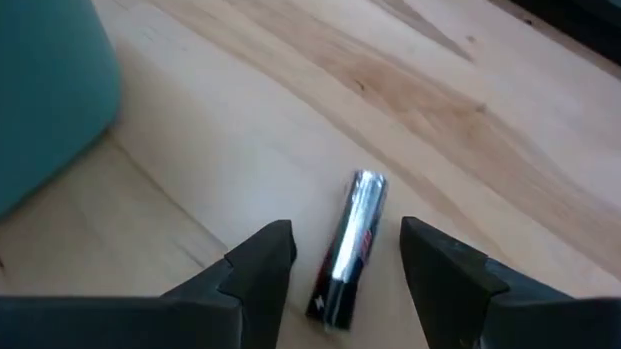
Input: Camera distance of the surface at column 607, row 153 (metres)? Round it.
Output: 0.13m
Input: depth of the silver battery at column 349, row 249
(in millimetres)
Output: 102mm
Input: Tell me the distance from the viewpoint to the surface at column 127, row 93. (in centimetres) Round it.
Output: 12cm
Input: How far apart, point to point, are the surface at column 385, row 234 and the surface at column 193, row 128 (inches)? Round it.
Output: 3in
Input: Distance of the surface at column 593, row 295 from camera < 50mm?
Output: No
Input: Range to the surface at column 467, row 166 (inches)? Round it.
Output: 5in
